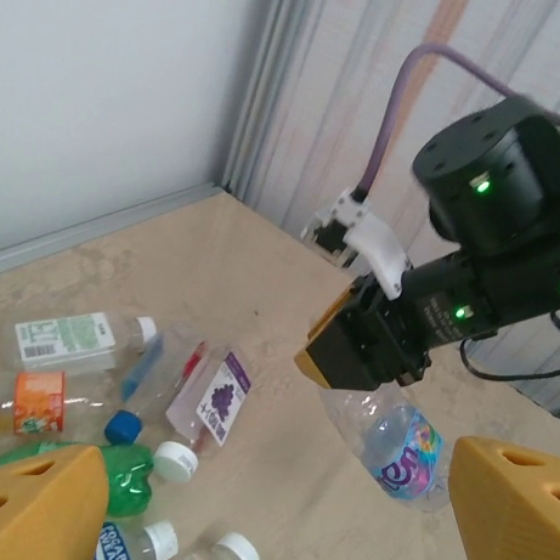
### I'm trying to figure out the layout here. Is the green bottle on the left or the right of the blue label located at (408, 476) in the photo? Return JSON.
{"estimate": "left"}

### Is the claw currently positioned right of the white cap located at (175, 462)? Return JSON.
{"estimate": true}

